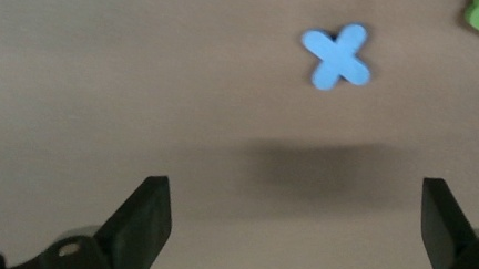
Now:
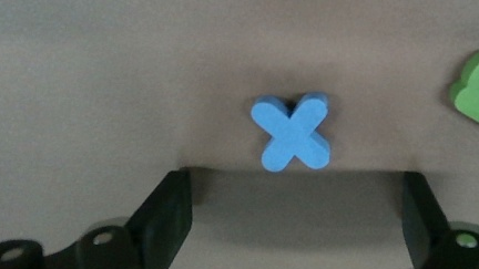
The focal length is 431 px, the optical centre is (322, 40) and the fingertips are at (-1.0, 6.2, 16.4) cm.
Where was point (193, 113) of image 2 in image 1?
[254, 47]
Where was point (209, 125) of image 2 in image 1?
[267, 57]
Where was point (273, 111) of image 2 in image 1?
[322, 39]
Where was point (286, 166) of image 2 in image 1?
[333, 84]
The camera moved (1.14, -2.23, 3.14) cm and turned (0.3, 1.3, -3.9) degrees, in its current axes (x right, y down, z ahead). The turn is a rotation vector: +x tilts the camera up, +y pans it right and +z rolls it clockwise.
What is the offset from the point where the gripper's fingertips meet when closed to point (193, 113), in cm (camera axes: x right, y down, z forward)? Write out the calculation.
Match in image 1: (254, 47)
Lens distortion: small
Corrected for the turn = (254, 47) rotated by (-0.3, -1.3, 3.9) degrees = (244, 44)
Shift in y = 44 - 113 = -69 px
Pixels from centre = 44 - 40 = 4 px
Depth = (focal length × move down - pixels from centre × move ahead) / shift = (431 × (-2.23) - 4 × 3.14) / (-69) = (-961.13 - 12.56) / (-69) = -973.69 / (-69) = 14.1 cm
Right of the camera = (x - centre x) × depth / focal length = (193 - 322) × 14.1 / 431 = -4.2 cm
Down from the camera = (y - centre y) × depth / focal length = (113 - 40) × 14.1 / 431 = 2.4 cm
Offset = (right, down, depth) - fingertips = (-4.2, 2.4, 14.1) - (-1.0, 6.2, 16.4) = (-3.2, -3.8, -2.3) cm
Between the fingers? no
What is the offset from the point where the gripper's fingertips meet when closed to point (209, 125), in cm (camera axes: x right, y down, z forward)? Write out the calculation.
Match in image 1: (267, 57)
Lens distortion: small
Corrected for the turn = (267, 57) rotated by (-0.3, -1.3, 3.9) degrees = (256, 55)
Shift in y = 55 - 125 = -70 px
Pixels from centre = 55 - 40 = 15 px
Depth = (focal length × move down - pixels from centre × move ahead) / shift = (431 × (-2.23) - 15 × 3.14) / (-70) = (-961.13 - 47.1) / (-70) = -1008.23 / (-70) = 14.4 cm
Right of the camera = (x - centre x) × depth / focal length = (209 - 322) × 14.4 / 431 = -3.8 cm
Down from the camera = (y - centre y) × depth / focal length = (125 - 40) × 14.4 / 431 = 2.8 cm
Offset = (right, down, depth) - fingertips = (-3.8, 2.8, 14.4) - (-1.0, 6.2, 16.4) = (-2.8, -3.4, -2.0) cm
Between the fingers? no
